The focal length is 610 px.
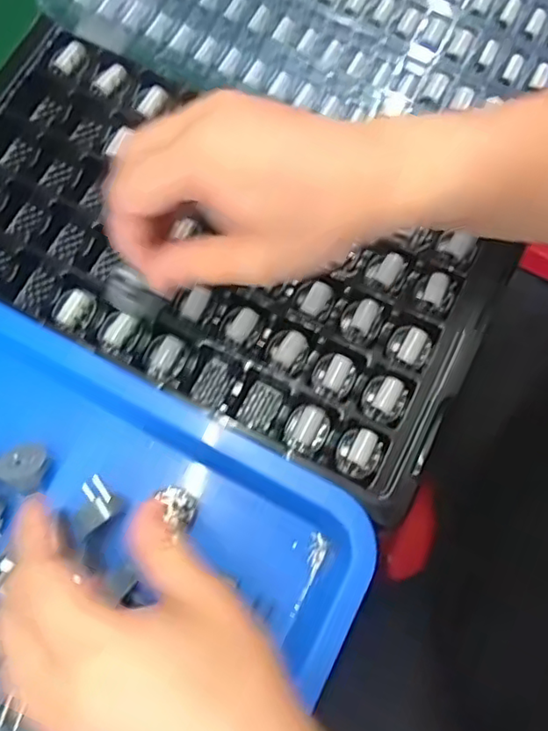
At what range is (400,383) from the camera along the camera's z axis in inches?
14.55

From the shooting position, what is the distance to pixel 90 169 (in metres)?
0.390

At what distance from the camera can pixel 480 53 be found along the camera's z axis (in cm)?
42.4

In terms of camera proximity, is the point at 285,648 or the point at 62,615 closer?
the point at 62,615

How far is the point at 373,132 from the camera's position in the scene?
281 millimetres

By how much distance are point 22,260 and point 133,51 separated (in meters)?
0.171

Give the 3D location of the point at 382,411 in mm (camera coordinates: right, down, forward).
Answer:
(65, 27, 369)

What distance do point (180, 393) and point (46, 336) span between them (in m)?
0.085

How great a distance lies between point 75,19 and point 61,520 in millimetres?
348

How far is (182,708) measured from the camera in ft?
0.739

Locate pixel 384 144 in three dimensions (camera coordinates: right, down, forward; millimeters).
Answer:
(51, -103, 279)

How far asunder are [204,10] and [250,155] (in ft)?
0.836

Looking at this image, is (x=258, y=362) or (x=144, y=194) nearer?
(x=144, y=194)

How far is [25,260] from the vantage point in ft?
1.241

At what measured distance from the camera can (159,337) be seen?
14.90 inches

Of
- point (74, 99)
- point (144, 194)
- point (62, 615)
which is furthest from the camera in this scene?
point (74, 99)

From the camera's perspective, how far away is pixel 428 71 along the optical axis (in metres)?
0.413

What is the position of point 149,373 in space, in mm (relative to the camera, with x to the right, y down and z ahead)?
(-76, 4, 371)

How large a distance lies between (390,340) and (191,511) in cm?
16.1

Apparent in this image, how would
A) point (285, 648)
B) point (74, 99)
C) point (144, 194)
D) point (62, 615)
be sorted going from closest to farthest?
point (62, 615), point (144, 194), point (285, 648), point (74, 99)

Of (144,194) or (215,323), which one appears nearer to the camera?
(144,194)

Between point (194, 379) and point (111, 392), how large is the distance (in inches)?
1.95

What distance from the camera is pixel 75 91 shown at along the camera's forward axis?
15.74 inches
